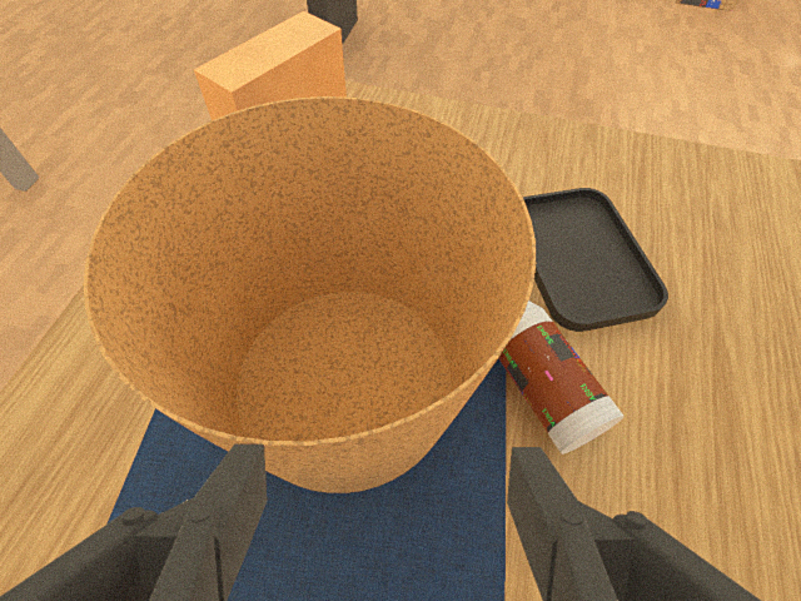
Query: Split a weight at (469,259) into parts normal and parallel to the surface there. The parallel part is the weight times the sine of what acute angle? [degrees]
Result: 83 degrees
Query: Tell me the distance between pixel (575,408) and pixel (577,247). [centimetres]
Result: 18.5 cm
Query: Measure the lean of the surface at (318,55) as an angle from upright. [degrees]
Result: 0 degrees
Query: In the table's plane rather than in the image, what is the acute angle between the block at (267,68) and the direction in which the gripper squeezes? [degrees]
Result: 51 degrees
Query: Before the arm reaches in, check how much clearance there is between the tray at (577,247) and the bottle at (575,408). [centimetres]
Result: 2.3 cm
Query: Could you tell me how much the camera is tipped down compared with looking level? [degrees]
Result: 57 degrees
